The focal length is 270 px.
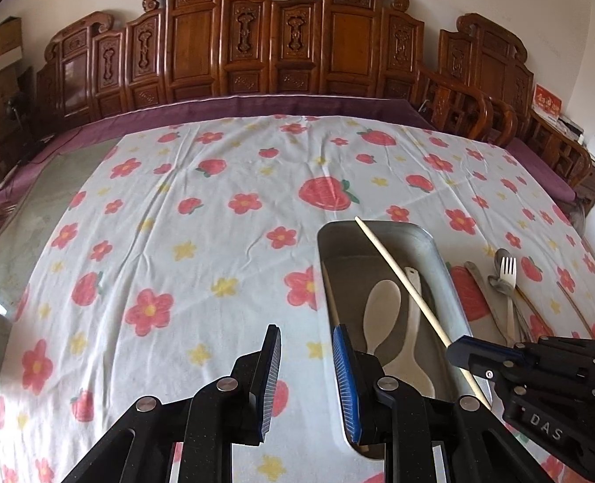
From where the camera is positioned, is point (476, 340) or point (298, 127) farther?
point (298, 127)

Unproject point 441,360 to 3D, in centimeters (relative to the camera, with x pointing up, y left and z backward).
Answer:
(-11.2, -13.9, -21.6)

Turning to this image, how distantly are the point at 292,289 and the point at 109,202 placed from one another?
0.34 m

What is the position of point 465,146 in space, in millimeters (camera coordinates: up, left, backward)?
(256, -427, -573)

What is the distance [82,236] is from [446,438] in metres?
0.46

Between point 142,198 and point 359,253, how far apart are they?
327 millimetres

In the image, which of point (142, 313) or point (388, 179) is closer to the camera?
point (142, 313)

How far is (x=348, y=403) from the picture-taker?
7.5 cm

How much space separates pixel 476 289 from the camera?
0.28 meters

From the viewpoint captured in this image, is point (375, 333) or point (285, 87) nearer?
point (375, 333)

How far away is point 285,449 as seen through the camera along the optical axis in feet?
0.54

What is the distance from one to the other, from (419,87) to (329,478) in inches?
54.30

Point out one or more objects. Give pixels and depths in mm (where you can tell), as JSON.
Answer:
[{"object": "tray", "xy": [405, 227], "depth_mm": 265}, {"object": "chopstick", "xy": [401, 274]}]

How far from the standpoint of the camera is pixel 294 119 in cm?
56.5

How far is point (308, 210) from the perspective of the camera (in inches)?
13.88

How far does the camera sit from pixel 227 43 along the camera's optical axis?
934 millimetres

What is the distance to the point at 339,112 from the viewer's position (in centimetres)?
91.6

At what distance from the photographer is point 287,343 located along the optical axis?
22.9 cm
